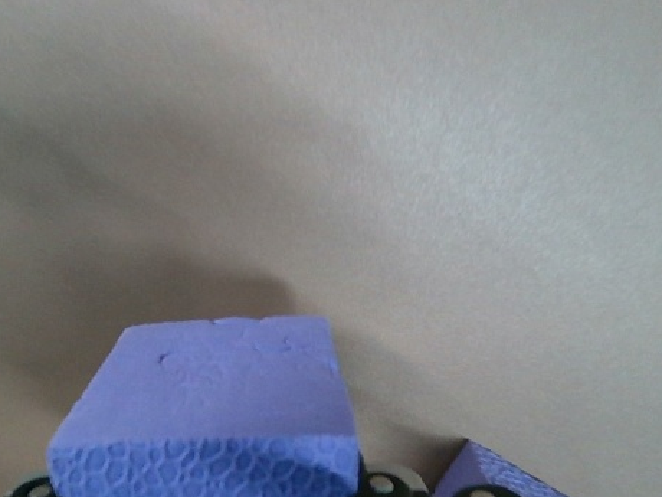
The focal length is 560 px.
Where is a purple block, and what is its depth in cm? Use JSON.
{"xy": [207, 448], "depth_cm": 10.4}
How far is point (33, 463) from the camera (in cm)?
20.9
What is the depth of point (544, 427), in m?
0.195
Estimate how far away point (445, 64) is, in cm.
17.7
